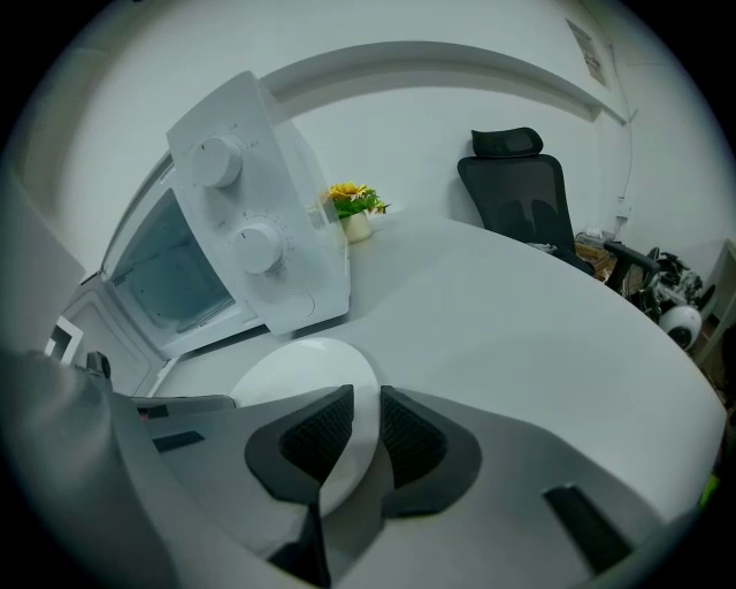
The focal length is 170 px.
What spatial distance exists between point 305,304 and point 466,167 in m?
0.855

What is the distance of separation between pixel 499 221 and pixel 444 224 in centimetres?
42.4

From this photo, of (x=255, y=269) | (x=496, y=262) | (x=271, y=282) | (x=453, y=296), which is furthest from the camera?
(x=496, y=262)

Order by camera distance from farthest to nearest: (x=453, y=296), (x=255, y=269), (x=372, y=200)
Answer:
1. (x=372, y=200)
2. (x=453, y=296)
3. (x=255, y=269)

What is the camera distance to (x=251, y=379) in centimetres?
14.2

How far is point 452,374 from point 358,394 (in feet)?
0.222

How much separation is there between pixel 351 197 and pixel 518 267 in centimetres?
41.3

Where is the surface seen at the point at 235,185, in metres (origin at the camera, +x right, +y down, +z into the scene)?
(-0.103, -0.086, 0.100)

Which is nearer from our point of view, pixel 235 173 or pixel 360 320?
pixel 235 173

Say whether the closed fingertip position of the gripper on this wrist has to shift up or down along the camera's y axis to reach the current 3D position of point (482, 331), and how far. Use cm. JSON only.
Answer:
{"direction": "up", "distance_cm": 2.6}

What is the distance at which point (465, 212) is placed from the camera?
77.5cm

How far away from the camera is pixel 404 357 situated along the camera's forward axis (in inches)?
5.21

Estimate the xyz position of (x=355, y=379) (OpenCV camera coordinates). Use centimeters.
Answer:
(-1.0, 6.1, 12.3)

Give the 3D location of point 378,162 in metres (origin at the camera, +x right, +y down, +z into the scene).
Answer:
(0.044, -0.591, 0.645)

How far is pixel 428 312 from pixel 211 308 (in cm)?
38.1

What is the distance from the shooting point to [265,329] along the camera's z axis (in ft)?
0.775

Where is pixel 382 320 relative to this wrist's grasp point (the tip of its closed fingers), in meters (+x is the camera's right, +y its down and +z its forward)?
(0.021, -0.030, 0.070)

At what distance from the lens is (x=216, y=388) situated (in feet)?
0.518

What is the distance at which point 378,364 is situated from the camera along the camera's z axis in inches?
5.24

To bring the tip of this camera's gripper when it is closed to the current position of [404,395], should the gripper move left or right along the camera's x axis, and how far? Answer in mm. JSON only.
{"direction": "right", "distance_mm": 28}

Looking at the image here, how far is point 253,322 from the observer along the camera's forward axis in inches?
8.15

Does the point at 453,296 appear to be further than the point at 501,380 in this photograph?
Yes

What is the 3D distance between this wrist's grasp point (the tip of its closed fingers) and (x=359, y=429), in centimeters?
3.6

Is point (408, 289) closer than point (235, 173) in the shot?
No

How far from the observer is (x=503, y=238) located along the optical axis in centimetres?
24.7

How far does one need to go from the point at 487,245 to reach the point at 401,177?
2.095ft

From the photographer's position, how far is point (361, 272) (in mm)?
292
